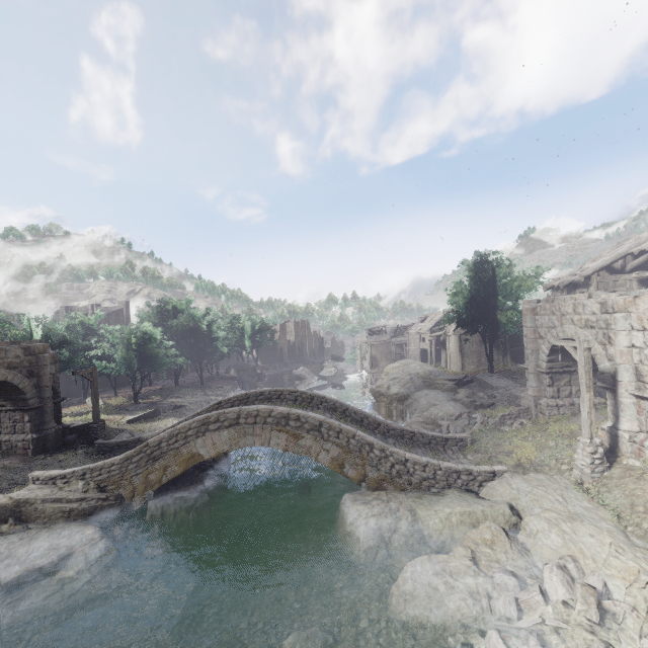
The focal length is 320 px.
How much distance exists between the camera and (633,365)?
11930 mm

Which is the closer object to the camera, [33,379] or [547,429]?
[547,429]

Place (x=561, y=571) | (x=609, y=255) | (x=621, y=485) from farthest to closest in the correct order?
(x=609, y=255) > (x=621, y=485) > (x=561, y=571)

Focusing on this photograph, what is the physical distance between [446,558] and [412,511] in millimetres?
2706

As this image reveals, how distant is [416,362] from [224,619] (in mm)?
38410

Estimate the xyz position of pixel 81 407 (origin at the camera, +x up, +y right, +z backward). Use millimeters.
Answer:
(-7630, -22149, -29594)

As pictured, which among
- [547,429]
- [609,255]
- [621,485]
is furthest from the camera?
[609,255]

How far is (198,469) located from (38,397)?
10.9m

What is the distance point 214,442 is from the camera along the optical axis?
13.7 metres

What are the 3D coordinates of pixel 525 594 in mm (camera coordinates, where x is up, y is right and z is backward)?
(-6599, 4922, -7895)

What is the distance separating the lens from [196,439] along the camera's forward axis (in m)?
13.7

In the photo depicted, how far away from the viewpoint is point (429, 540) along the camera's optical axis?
10953 millimetres

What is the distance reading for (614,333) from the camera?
12672 millimetres

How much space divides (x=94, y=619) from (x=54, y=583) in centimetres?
213

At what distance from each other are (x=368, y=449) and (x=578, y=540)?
6.87 meters

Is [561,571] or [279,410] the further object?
[279,410]

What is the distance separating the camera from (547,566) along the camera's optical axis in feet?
28.0

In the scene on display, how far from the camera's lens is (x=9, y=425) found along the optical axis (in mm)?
18375

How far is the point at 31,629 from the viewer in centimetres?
919

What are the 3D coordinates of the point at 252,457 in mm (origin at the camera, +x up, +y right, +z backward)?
(-8822, -4730, -21469)

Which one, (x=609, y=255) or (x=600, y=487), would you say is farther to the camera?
(x=609, y=255)

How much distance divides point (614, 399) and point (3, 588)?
22333 mm

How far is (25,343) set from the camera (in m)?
18.3
